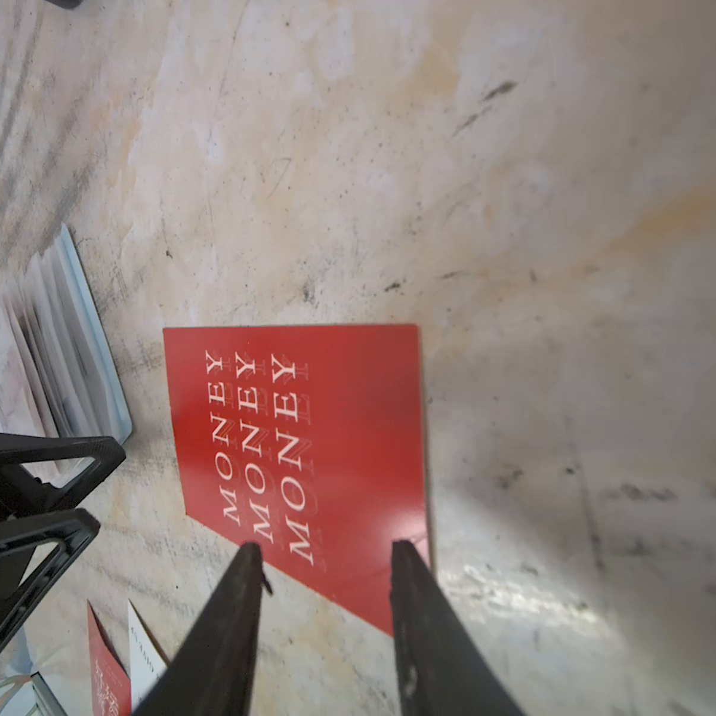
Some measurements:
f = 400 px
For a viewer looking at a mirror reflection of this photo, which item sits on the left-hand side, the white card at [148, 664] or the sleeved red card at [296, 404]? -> The sleeved red card.
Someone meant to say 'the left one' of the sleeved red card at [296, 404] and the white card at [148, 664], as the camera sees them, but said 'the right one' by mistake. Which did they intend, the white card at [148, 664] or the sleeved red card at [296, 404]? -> The white card.
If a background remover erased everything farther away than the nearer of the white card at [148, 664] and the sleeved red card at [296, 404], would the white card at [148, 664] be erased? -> Yes.
